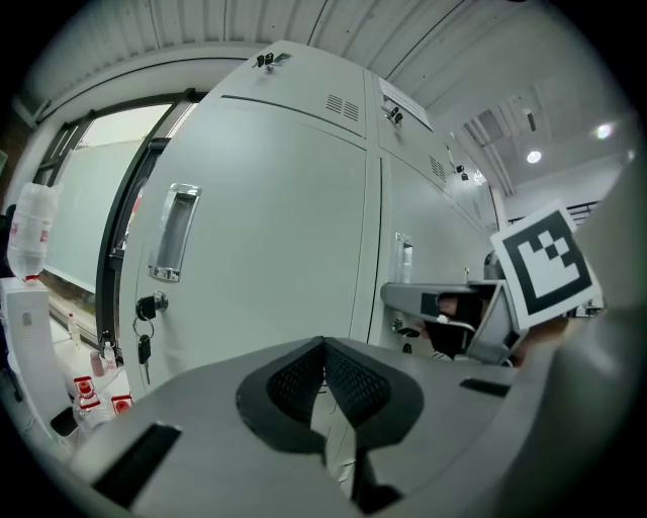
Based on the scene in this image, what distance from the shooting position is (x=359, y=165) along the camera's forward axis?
0.22 meters

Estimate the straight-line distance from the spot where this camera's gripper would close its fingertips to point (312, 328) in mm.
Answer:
68

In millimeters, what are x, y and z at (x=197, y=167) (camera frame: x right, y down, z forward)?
(-149, -112, 135)

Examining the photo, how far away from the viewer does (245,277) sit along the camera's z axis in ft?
0.49

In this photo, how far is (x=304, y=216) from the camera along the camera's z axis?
17.7cm

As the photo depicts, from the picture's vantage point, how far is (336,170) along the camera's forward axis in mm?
199

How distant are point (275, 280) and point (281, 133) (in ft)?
0.67

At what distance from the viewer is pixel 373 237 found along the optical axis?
0.21 m

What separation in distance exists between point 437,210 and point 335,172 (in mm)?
254

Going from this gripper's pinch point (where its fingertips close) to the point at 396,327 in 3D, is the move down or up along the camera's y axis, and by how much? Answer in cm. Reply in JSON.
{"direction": "down", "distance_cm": 4.7}

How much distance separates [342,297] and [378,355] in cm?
10.8

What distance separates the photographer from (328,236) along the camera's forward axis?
18.6 centimetres

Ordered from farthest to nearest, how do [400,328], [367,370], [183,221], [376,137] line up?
1. [376,137]
2. [400,328]
3. [183,221]
4. [367,370]

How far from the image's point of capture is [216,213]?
5.60 inches

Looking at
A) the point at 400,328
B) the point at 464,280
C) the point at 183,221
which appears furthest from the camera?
the point at 464,280

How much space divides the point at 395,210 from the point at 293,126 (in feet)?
0.68

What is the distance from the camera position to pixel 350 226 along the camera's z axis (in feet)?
0.65

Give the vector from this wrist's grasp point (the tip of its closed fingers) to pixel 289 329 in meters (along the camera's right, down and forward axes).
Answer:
(-0.045, 0.023, 0.050)

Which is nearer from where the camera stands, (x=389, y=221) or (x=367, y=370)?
(x=367, y=370)

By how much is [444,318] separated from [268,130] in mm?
301

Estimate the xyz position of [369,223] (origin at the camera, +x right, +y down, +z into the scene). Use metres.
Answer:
(0.067, -0.055, 0.211)

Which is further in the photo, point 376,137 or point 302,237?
point 376,137

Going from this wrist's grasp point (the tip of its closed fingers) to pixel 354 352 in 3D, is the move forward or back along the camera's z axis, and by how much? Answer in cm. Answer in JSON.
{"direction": "back", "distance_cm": 2.6}

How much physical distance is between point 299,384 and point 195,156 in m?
0.26

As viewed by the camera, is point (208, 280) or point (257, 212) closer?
point (208, 280)

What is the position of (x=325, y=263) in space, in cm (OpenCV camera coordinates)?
(0.3, 0.3, 18.2)

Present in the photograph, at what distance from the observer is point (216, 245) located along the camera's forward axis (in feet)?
0.46
